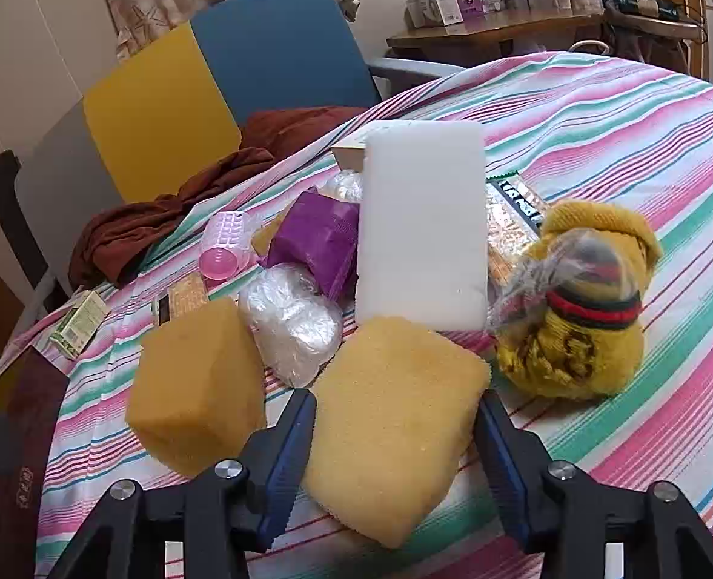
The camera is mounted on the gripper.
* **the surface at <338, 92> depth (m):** 0.871
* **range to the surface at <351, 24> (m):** 1.039
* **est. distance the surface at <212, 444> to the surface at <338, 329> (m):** 0.078
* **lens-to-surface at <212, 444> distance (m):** 0.127
